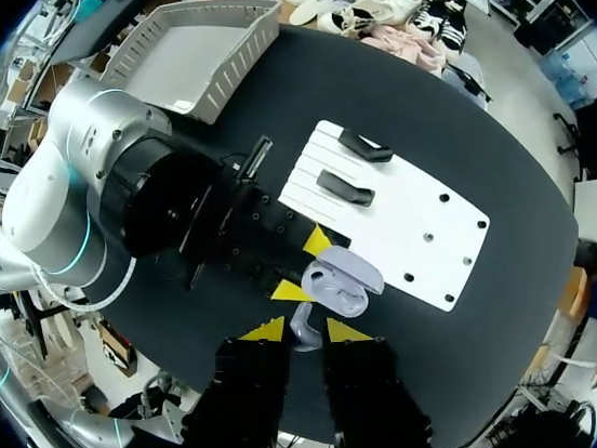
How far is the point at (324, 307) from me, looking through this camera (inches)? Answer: It's roughly 11.7 inches from the lens.
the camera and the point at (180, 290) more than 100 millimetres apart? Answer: Yes
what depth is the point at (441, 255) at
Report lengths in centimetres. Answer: Roughly 27.1 centimetres from the viewpoint.
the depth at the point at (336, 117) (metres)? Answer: The point at (336, 117) sits about 0.295 metres away.
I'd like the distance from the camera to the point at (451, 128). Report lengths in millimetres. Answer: Roughly 276 millimetres.
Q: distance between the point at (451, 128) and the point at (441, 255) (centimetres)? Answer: It's about 20.0 centimetres.
